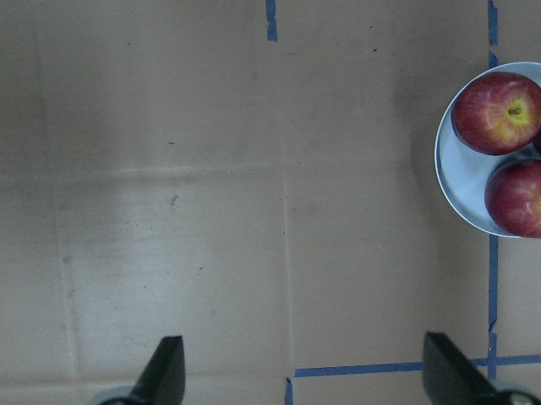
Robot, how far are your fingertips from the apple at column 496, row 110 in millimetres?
304 mm
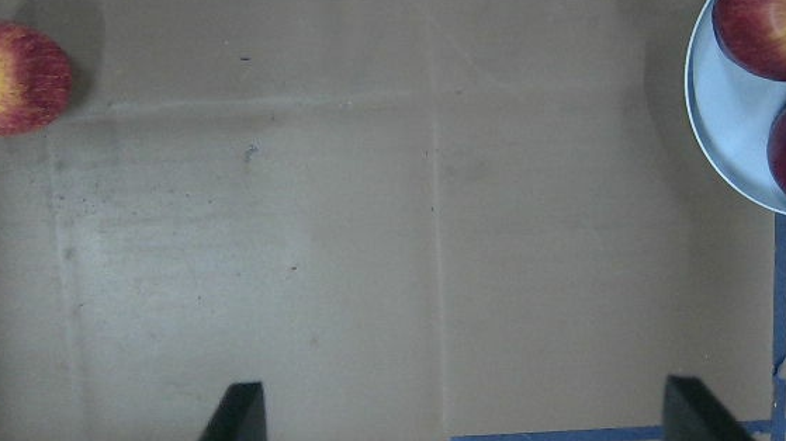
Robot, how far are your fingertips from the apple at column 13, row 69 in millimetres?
329 mm
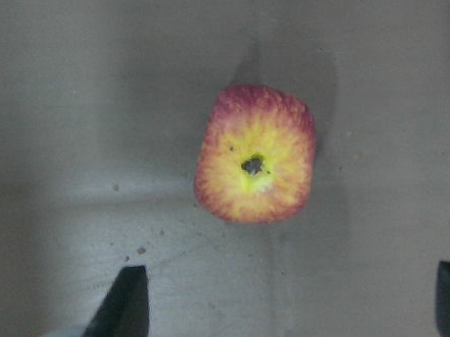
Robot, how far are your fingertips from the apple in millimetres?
58 mm
